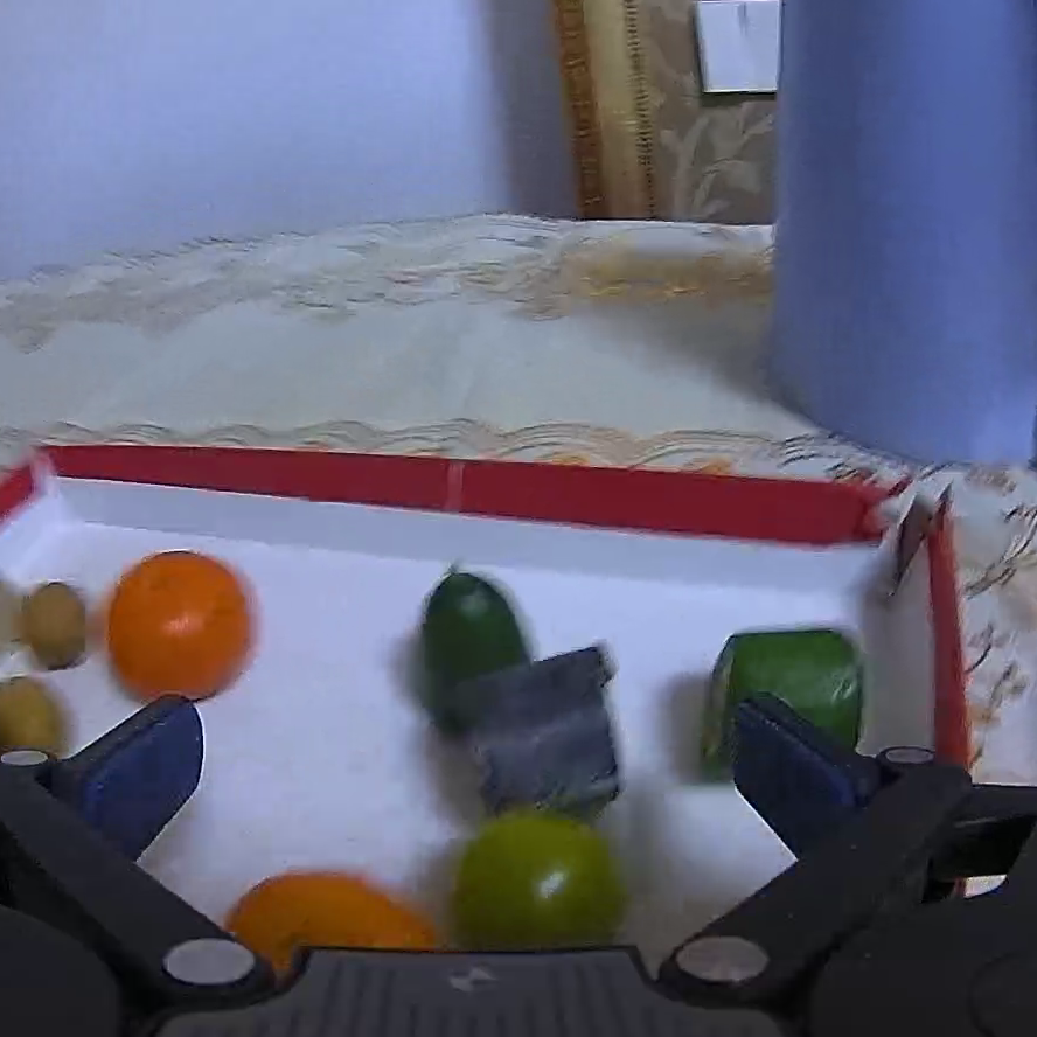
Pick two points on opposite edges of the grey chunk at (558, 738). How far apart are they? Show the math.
Actual span ≈ 2.9 cm
Endpoints: (471, 759), (614, 726)
Span in pixels = √((614 - 471)² + (759 - 726)²) = 147 px
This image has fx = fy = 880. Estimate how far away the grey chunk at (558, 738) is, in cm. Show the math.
Distance = focal length × actual span / span in pixels = 880 × 2.9 / 147 = 17.4 cm
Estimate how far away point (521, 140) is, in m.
0.87
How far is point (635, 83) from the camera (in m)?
0.73
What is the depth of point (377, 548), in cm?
28.0
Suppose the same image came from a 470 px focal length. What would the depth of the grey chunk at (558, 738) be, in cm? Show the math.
Distance = focal length × actual span / span in pixels = 470 × 2.9 / 147 = 9.3 cm
